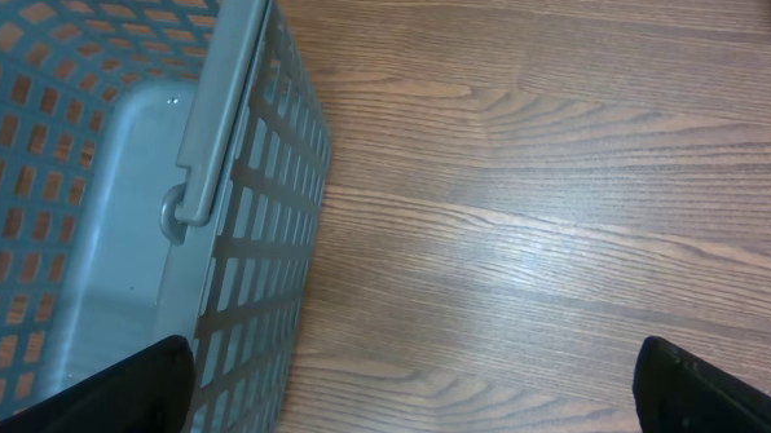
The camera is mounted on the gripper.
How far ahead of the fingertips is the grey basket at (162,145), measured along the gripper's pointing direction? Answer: Approximately 35.8 centimetres
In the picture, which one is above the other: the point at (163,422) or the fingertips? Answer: The fingertips
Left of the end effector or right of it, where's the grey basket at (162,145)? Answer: Left
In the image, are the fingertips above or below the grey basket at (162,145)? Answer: Below
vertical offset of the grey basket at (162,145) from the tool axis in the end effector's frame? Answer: Down: 5.9 centimetres
